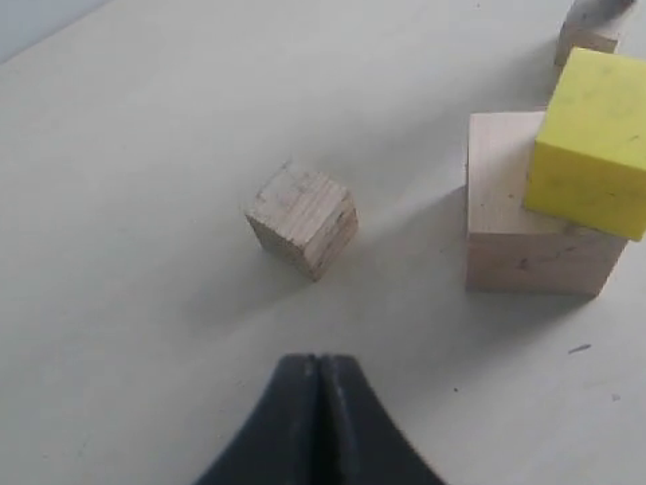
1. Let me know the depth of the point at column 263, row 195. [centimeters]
41.9
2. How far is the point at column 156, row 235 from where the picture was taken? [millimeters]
477
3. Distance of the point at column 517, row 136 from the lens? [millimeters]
375
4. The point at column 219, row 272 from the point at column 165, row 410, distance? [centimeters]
9.7
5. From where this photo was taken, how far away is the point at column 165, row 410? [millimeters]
417
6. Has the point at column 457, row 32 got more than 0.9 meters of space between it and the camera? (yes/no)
no
